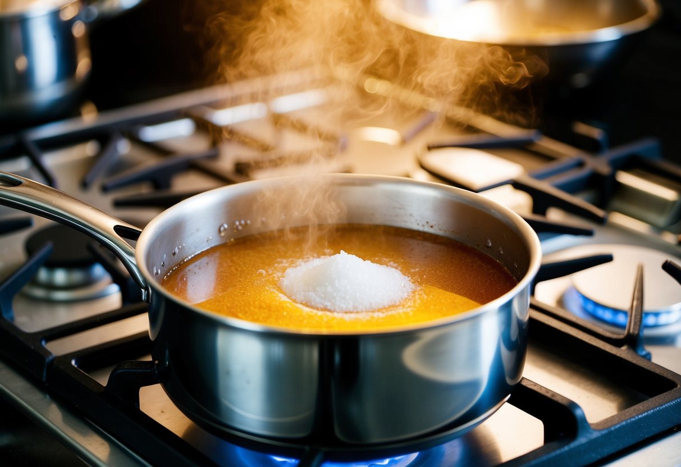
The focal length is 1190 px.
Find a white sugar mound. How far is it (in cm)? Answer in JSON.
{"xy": [344, 284], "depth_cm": 55.2}
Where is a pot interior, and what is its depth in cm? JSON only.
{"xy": [335, 207], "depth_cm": 64.5}
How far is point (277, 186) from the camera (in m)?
0.614
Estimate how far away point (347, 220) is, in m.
0.650
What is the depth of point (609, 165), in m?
0.788
